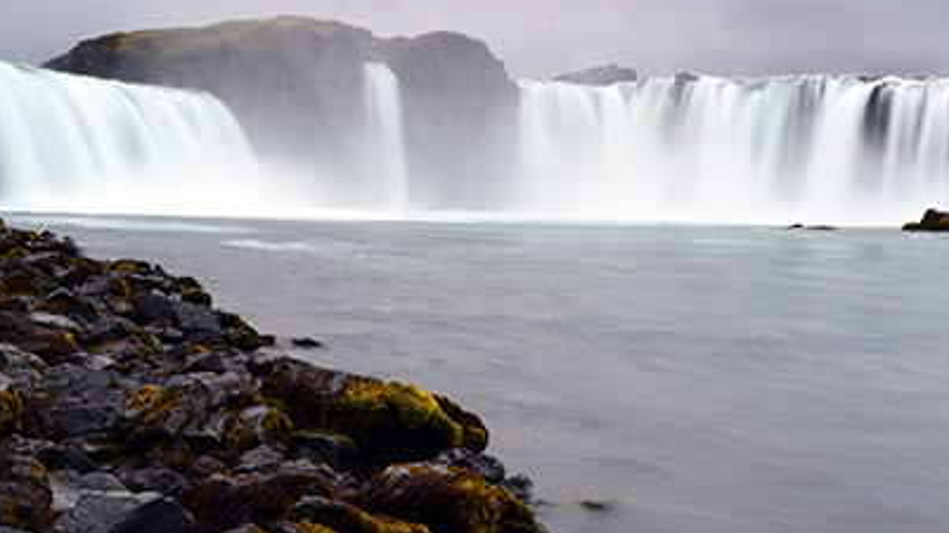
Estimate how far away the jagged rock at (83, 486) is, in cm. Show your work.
Edge pixels: (52, 504), (128, 491)
Real size ≈ 31.9 cm
Size in pixels = √((128 - 52)² + (504 - 491)²) = 77 px
Focal length ≈ 1000 px
Depth = focal length × real size / size in pixels = 1000 × 31.9 / 77 = 414.3 cm
